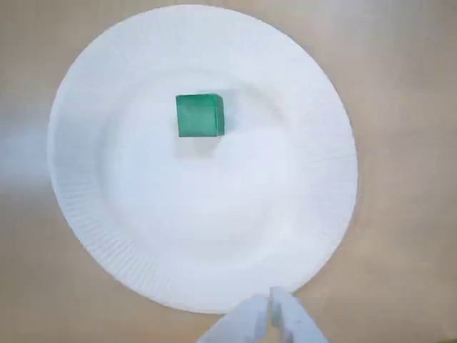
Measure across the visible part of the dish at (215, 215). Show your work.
Real size: about 19.2 cm
Edge pixels: (50, 174), (357, 174)
Apparent size = 357 - 50 = 307 px
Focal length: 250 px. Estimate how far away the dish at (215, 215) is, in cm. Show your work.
Distance = focal length * real size / apparent size = 250 * 19.2 / 307 = 15.6 cm
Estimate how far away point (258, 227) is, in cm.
16.8
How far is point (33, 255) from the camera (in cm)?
19.6
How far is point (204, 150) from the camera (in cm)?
15.9
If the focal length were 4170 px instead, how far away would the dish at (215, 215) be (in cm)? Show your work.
Distance = focal length * real size / apparent size = 4170 * 19.2 / 307 = 260.8 cm
